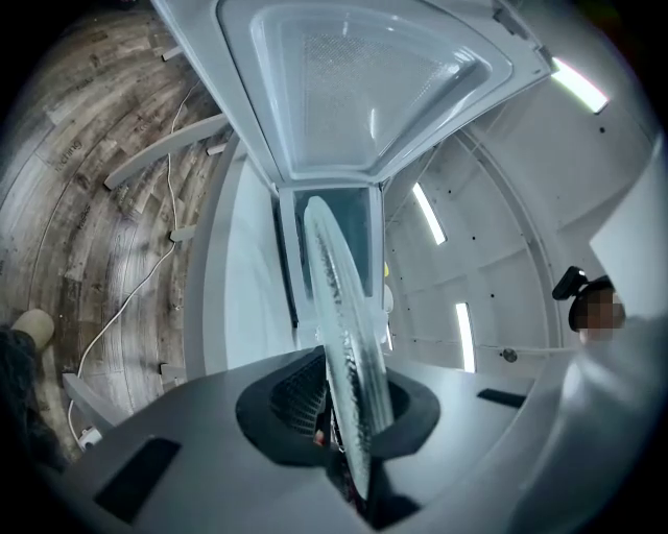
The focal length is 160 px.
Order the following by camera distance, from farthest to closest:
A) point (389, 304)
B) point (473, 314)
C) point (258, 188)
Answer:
point (473, 314)
point (389, 304)
point (258, 188)

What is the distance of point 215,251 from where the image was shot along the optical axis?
5.04 inches

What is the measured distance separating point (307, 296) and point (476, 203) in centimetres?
354.1

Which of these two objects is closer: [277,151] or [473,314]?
[277,151]

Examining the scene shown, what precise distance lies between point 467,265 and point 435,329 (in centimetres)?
179.0

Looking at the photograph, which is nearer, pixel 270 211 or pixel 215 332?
pixel 215 332

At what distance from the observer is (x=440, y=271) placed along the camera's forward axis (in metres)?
3.314

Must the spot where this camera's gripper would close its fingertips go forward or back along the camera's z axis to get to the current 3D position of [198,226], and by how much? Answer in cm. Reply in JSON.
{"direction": "forward", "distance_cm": 4.1}

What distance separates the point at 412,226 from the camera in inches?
161.08

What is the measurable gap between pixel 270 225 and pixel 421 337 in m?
4.887

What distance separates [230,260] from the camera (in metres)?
0.134

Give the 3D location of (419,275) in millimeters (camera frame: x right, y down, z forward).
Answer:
(2312, 229, 4022)

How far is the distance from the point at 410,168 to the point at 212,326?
4449 mm

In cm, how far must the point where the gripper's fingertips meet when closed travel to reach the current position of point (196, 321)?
13.0

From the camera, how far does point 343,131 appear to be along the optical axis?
16.1 centimetres

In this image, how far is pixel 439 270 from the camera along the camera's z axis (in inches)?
131.48

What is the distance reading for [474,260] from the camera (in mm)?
2478

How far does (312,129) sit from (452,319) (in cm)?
413.0

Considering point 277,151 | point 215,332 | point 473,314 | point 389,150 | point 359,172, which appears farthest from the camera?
point 473,314

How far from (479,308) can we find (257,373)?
146.12 inches

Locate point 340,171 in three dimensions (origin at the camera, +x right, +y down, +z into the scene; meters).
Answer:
(0.011, -0.184, 0.274)

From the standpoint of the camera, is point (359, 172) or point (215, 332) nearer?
point (215, 332)

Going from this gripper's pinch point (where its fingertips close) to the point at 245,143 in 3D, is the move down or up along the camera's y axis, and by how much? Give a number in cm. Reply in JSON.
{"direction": "up", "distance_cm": 19.5}

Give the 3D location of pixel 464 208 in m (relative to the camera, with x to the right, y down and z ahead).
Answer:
(2.615, -1.200, 2.526)

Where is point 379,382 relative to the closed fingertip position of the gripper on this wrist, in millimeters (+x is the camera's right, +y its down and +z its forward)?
(15, 6, -41)

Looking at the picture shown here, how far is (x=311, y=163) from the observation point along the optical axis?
0.774 feet

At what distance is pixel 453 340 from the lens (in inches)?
114.21
